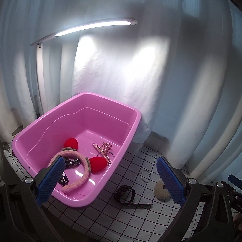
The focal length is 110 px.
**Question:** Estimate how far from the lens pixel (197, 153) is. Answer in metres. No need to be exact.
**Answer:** Depth: 0.39 metres.

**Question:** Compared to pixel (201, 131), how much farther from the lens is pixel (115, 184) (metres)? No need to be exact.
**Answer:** Looks like 0.06 metres.

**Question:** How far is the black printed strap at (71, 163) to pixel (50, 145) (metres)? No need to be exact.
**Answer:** It comes to 0.10 metres.

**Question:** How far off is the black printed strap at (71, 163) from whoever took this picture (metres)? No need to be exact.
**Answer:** It's 0.35 metres away.

